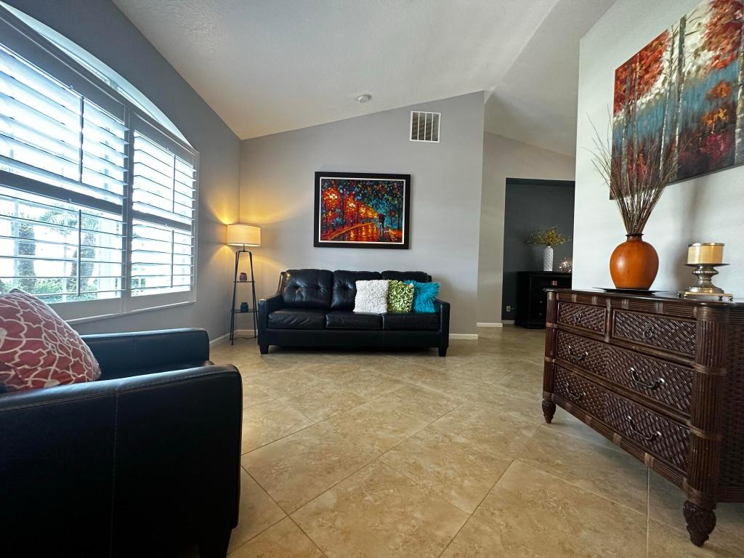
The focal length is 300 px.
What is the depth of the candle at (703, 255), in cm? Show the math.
Endpoints: (687, 254), (723, 254)
True size ≈ 14.4 cm
Size in the image = 723 - 687 = 36 px
Depth = focal length · true size / size in the image = 300 · 14.4 / 36 = 120.0 cm
